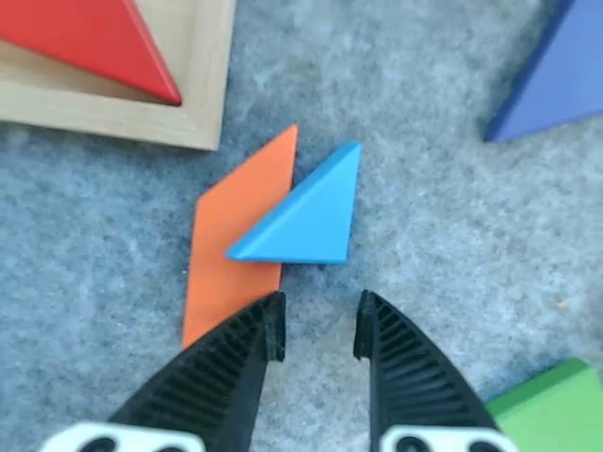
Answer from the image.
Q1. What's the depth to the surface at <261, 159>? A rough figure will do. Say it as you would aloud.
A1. eleven centimetres

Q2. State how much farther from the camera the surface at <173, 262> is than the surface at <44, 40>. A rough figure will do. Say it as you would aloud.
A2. two centimetres

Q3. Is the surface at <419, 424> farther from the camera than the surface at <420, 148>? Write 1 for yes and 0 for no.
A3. 0

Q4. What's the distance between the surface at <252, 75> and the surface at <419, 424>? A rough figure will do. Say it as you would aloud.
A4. ten centimetres

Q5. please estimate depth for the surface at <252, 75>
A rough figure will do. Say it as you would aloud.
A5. twelve centimetres

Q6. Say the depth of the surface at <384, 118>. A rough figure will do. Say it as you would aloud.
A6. twelve centimetres

